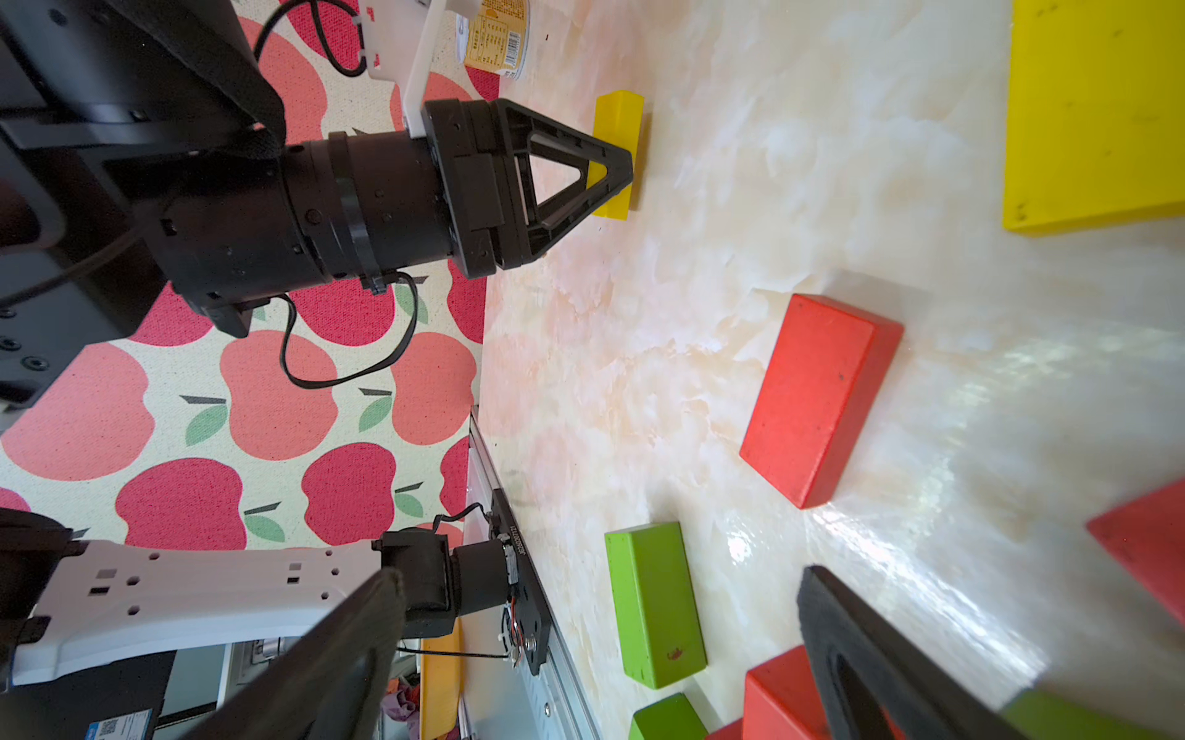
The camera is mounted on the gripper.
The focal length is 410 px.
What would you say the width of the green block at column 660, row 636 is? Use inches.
1.5 inches.
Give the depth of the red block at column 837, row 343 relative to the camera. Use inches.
4.8 inches.
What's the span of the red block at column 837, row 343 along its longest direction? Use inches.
2.4 inches.
